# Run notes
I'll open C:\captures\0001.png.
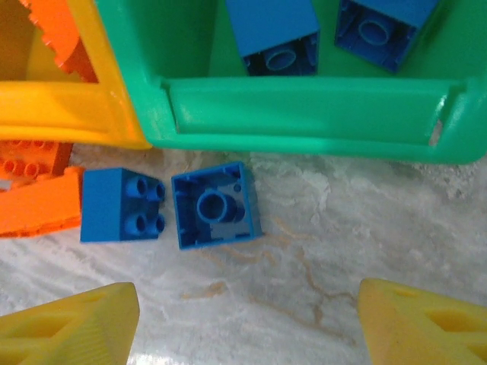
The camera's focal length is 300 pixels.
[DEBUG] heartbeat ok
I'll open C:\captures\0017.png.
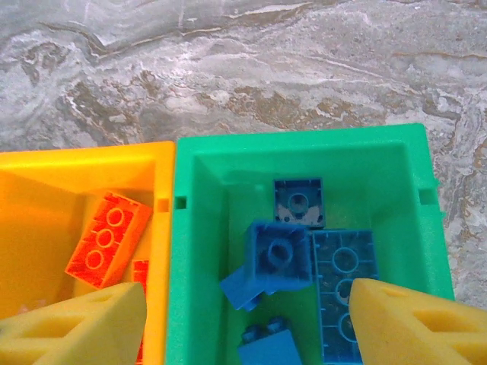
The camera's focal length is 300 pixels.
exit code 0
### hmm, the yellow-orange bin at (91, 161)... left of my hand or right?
left

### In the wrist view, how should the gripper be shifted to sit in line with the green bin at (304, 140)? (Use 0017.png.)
right: 28 mm; up: 29 mm

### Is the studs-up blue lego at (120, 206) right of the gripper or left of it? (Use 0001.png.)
left

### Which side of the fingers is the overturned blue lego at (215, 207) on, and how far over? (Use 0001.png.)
left: 13 mm

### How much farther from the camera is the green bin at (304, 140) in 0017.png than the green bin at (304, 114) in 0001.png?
43 mm

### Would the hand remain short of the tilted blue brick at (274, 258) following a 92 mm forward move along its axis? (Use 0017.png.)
no

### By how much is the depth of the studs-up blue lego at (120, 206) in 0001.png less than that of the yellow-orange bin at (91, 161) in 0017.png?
40 mm

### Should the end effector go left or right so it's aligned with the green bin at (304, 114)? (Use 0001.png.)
right

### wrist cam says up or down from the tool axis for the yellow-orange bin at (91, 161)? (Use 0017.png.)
up

